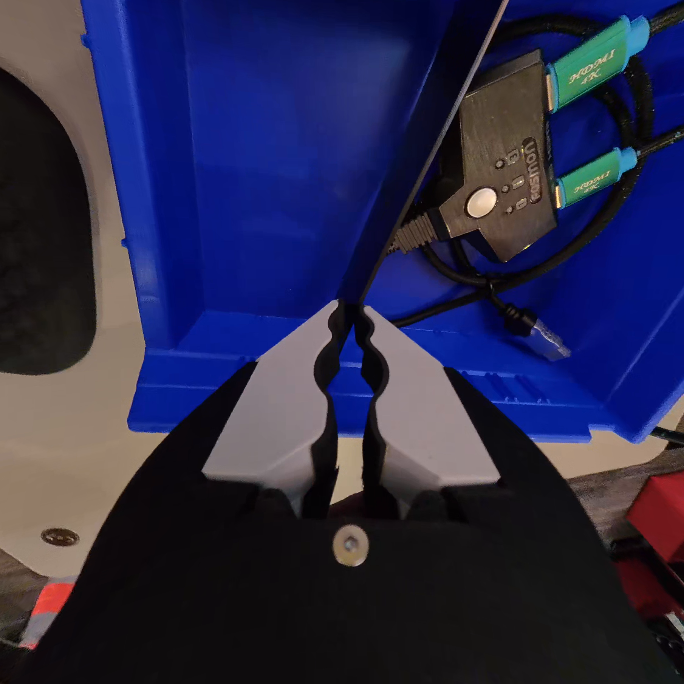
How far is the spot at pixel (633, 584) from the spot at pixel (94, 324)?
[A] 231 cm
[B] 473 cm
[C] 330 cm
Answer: C
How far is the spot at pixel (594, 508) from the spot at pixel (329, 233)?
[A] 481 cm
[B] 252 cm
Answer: B
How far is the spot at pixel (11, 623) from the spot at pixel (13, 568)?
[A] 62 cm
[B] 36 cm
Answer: A
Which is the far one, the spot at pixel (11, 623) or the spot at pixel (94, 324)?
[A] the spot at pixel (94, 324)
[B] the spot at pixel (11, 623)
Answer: B
